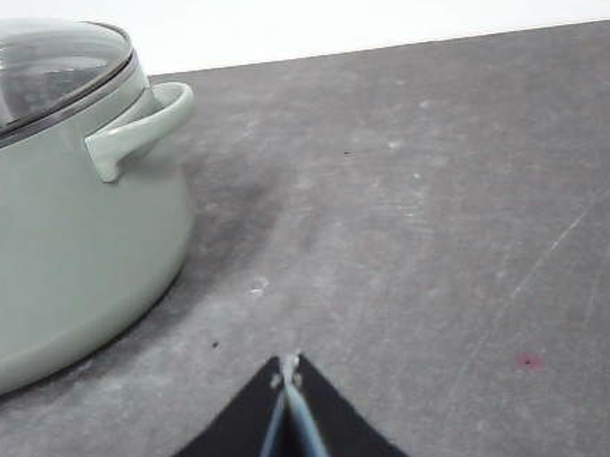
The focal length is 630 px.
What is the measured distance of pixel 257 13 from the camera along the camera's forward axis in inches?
30.48

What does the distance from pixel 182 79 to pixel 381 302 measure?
21.27 inches

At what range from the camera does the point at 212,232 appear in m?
0.452

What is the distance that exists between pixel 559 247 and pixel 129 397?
0.811 feet

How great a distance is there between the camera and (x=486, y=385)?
28.3cm

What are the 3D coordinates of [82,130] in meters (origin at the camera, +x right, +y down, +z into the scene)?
(-0.105, -0.046, 0.300)

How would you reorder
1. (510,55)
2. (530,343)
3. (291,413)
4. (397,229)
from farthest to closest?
1. (510,55)
2. (397,229)
3. (530,343)
4. (291,413)

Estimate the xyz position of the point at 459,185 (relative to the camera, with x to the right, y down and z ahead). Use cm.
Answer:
(10.7, -3.0, 44.4)

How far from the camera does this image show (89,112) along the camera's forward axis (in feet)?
1.003

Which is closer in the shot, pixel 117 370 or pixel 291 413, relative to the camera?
pixel 291 413

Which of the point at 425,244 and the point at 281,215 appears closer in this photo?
the point at 425,244

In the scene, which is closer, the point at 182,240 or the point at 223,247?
the point at 182,240

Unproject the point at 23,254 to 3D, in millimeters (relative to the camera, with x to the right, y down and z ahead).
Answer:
(-129, 12, 288)

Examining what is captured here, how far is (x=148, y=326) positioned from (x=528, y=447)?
214mm

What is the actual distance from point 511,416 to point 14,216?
23.2 centimetres

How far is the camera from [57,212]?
29.5 centimetres

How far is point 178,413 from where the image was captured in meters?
0.302

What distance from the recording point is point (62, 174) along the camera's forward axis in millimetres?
294

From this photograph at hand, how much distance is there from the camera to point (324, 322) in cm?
34.3

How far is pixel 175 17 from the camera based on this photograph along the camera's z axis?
79.9 cm

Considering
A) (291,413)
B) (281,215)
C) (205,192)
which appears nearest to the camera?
(291,413)

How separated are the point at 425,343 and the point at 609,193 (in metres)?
0.174

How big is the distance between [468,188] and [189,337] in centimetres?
21.5
